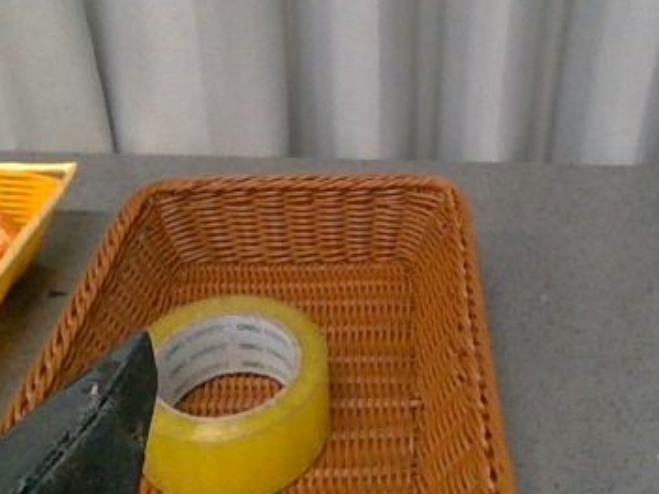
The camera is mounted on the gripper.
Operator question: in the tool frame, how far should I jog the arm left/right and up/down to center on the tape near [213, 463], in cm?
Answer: It's 9.3 centimetres to the left and 22.9 centimetres down.
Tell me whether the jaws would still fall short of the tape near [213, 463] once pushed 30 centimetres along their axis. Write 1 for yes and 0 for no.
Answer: 0
